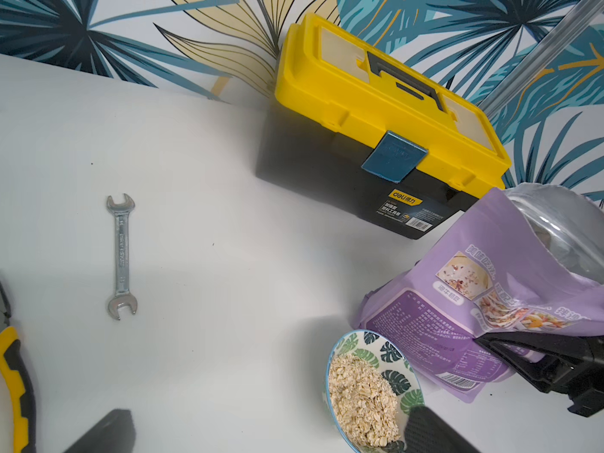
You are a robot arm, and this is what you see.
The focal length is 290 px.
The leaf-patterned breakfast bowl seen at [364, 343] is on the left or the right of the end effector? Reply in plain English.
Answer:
Horizontally, the leaf-patterned breakfast bowl seen at [364, 343] is offset from the gripper to the right.
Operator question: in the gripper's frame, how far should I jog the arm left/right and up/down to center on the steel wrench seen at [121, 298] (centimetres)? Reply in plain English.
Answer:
The in-plane displacement from the gripper axis to the steel wrench seen at [121, 298] amounts to 15.2 centimetres to the left and 8.3 centimetres down.
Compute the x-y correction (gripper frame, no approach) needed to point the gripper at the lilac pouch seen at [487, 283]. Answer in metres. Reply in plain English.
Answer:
Aligning the claw with the lilac pouch seen at [487, 283] in the tool frame takes 0.201 metres to the right and 0.052 metres down.
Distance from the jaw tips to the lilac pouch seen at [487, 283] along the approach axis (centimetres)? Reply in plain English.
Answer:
The fingertips would come level with the lilac pouch seen at [487, 283] after a forward move of 16.2 centimetres.
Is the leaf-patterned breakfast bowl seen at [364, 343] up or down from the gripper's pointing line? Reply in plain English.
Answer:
To aim directly at the leaf-patterned breakfast bowl seen at [364, 343], the end effector must shift, in its own frame, down.
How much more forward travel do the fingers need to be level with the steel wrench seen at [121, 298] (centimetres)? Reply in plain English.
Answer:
The remaining forward travel before the fingers are even with the steel wrench seen at [121, 298] is 18.4 centimetres.
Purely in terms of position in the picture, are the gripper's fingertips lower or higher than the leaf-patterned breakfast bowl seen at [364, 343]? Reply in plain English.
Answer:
In the picture, the gripper's fingertips appear lower than the leaf-patterned breakfast bowl seen at [364, 343].
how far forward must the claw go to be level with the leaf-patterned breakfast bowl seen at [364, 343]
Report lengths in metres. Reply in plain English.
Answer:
Along the gripper's pointing direction, the leaf-patterned breakfast bowl seen at [364, 343] lies ahead of the fingertips by 0.191 metres.
